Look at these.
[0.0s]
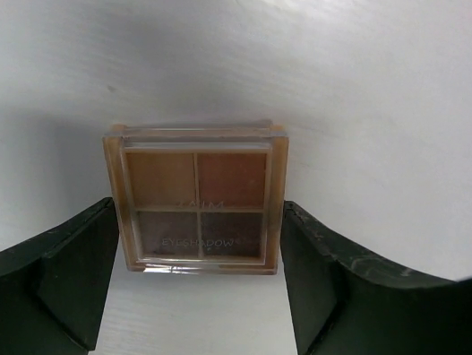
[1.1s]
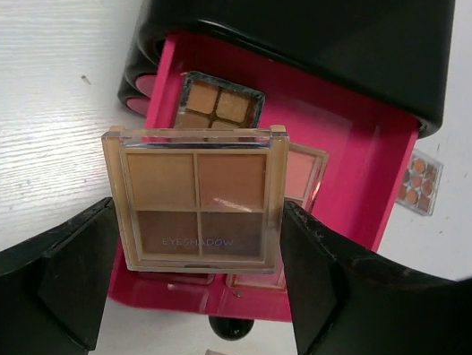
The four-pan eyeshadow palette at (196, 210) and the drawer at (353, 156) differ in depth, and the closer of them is the four-pan eyeshadow palette.
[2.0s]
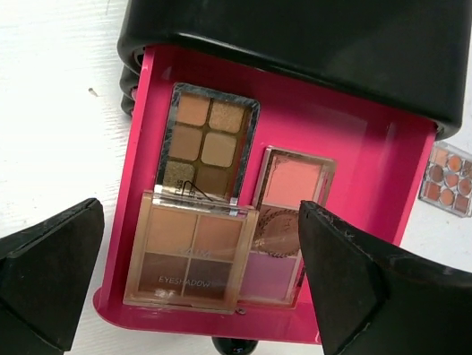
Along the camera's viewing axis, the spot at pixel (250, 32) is 15.6 cm out.
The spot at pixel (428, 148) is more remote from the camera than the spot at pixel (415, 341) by 14.6 cm.
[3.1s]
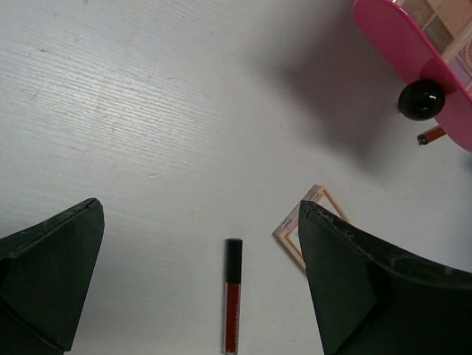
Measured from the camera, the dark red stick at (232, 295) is 31.5 cm away.
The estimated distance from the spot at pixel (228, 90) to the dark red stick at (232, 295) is 18.3 cm.
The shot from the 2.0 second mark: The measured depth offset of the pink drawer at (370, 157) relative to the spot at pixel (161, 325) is 4.2 cm.
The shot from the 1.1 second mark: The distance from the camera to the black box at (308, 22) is 17.8 cm.
